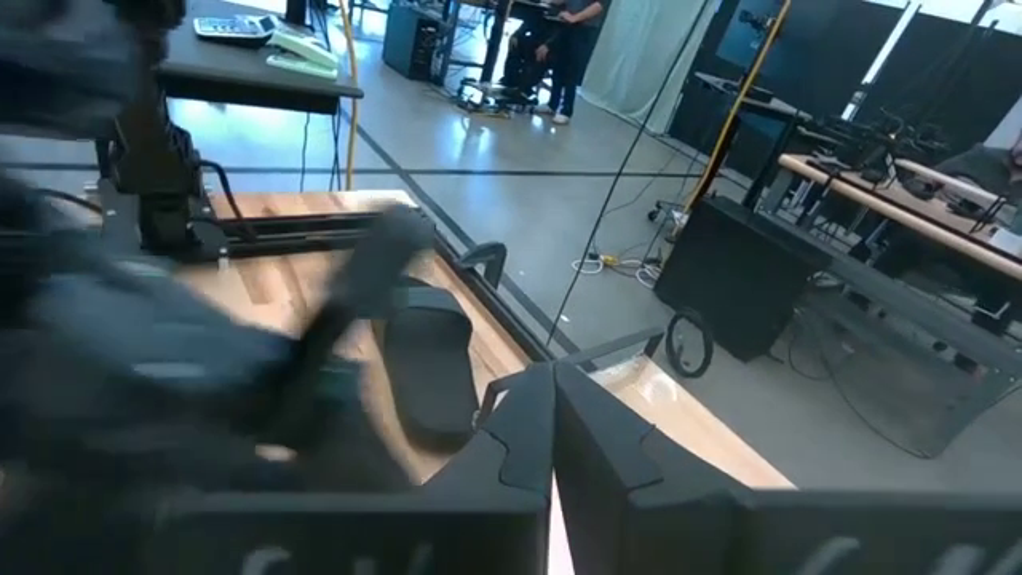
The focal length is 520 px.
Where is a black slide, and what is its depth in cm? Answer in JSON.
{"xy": [423, 329], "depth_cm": 59.3}
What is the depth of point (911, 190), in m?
2.429
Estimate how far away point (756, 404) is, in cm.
221.2
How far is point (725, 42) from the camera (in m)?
2.998
